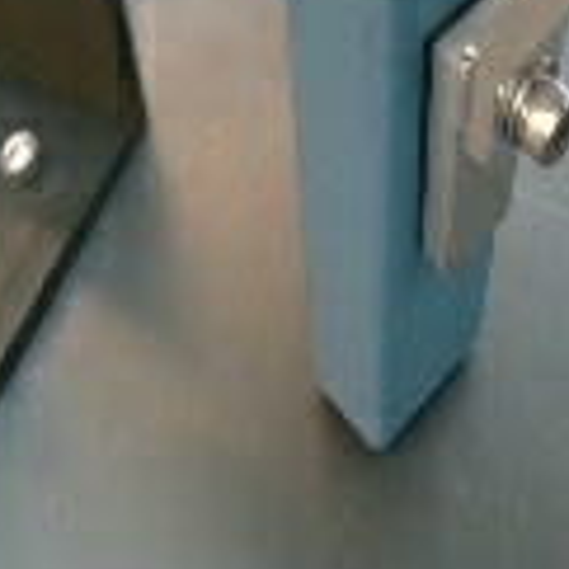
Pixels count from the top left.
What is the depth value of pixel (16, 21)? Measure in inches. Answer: 8.8 inches.
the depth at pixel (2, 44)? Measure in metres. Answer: 0.234 metres.
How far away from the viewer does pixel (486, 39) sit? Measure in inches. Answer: 4.3 inches.
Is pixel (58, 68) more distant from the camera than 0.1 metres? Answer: Yes.
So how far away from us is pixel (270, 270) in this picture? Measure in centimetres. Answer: 21.1 centimetres.
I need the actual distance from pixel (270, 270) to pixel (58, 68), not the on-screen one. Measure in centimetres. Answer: 8.0 centimetres.
